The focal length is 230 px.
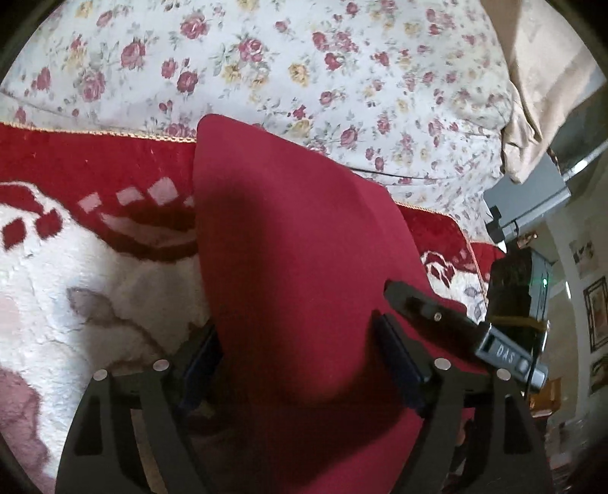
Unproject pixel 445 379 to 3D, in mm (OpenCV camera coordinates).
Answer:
(49, 43, 61)

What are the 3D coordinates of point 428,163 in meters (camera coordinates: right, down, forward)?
(0.219, -0.161, 0.350)

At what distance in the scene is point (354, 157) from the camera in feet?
0.90

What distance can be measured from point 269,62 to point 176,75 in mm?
88

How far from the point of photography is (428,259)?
0.34 m

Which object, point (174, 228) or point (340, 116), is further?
point (340, 116)

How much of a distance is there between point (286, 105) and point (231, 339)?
21.8 centimetres

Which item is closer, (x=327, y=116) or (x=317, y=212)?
(x=317, y=212)

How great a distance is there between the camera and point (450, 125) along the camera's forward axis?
1.177 ft

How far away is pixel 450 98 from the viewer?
0.31 m

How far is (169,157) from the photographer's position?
0.17 metres

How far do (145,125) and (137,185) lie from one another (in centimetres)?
8.0

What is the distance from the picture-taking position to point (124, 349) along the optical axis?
0.08m

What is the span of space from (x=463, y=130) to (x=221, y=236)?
55.3cm

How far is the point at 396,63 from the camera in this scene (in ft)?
0.77

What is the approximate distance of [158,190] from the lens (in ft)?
0.46

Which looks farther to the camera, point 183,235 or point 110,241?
point 183,235
